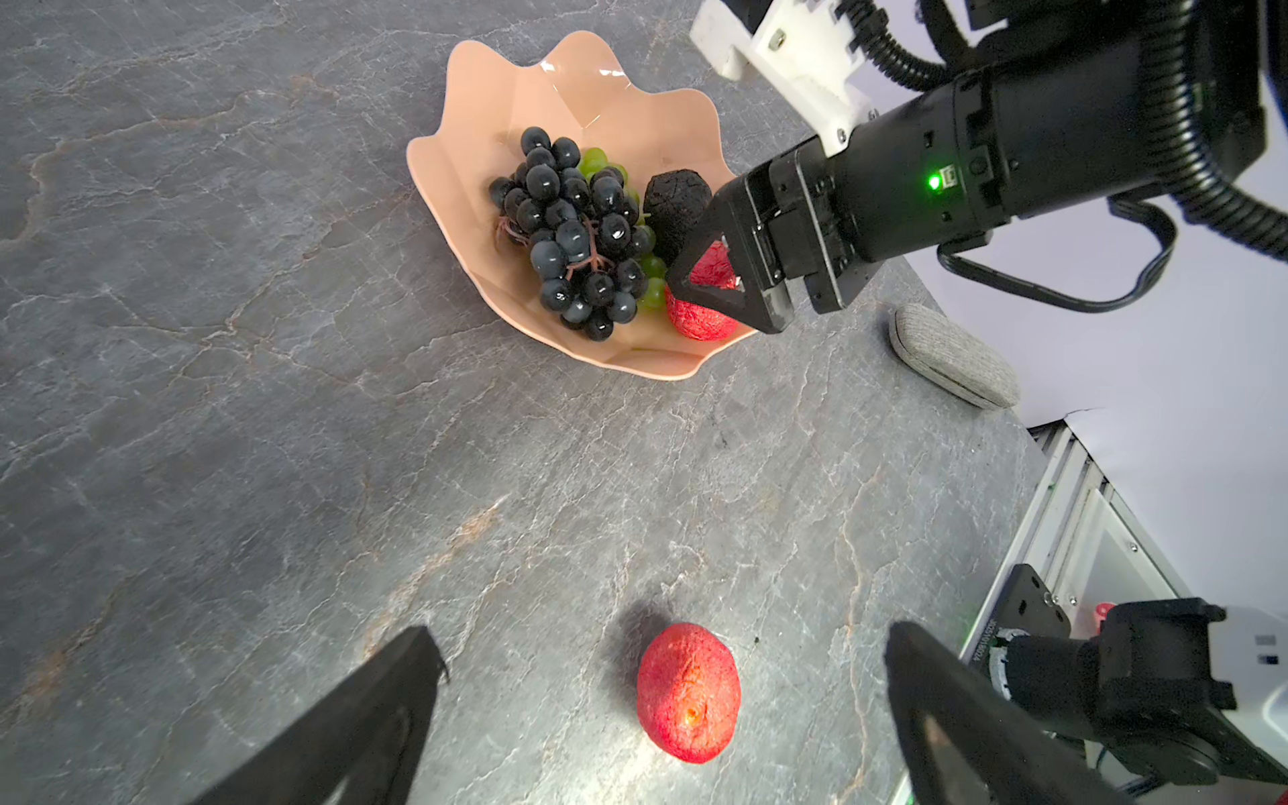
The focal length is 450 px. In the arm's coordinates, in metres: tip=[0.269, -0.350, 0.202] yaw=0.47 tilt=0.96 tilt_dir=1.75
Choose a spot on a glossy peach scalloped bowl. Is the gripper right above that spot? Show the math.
Glossy peach scalloped bowl: at (574, 96)
Going straight down, the gripper lands at: (516, 635)
Offset right in the image ≈ -0.007 m, ignoring height (the point only appears right of the landing spot because of the viewpoint)
Offset up in the image ≈ 0.342 m
Image right, in the arm's axes = (cos(yaw), sin(yaw)) = (cos(0.47), sin(0.47)) = (0.892, 0.453)
Image up, in the arm's axes = (-sin(yaw), cos(yaw)) = (-0.453, 0.892)
Move = offset right * image right + offset up * image up = -0.007 * (0.892, 0.453) + 0.342 * (-0.453, 0.892) = (-0.161, 0.302) m
Goal = tip + move = (0.269, -0.350) + (-0.161, 0.302) = (0.108, -0.048) m
Length of the move = sqrt((-0.161)^2 + 0.302^2) = 0.342 m
Lined up (within 0.02 m)? 0.342 >= 0.02, so no
